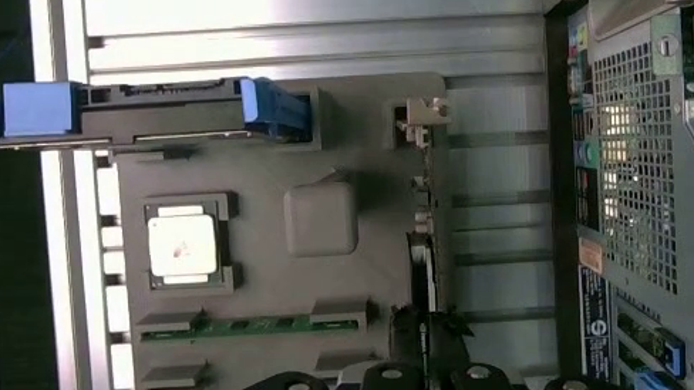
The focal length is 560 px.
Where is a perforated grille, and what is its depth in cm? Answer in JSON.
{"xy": [633, 98], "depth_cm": 26.9}
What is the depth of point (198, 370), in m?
0.360
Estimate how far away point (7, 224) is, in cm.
126.9
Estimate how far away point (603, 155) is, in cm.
31.4
